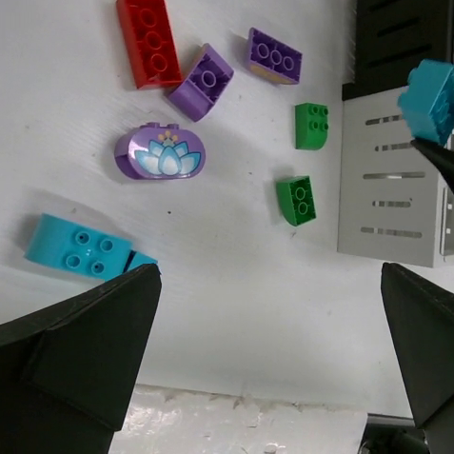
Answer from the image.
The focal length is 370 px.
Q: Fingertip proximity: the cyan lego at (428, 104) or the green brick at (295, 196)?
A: cyan lego
